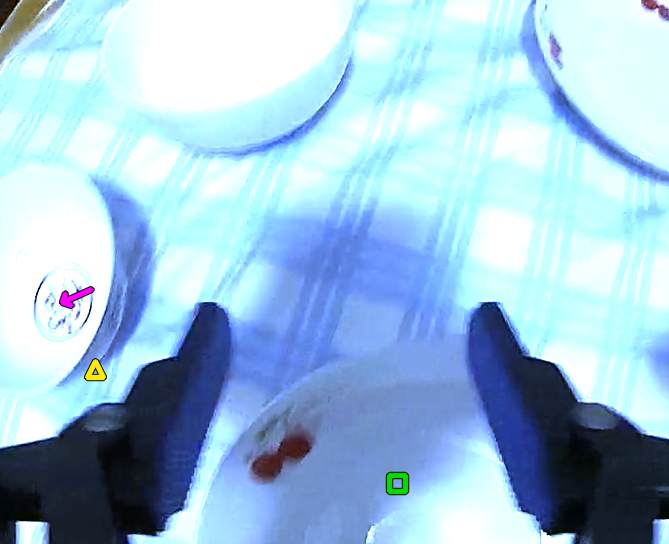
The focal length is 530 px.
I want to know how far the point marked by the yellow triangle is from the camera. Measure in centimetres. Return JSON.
{"answer_cm": 25.0}
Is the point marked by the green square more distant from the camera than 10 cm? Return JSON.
{"answer": true}
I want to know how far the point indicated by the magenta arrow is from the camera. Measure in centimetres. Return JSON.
{"answer_cm": 26.0}
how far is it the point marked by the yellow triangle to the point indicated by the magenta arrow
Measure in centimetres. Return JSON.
{"answer_cm": 4.2}
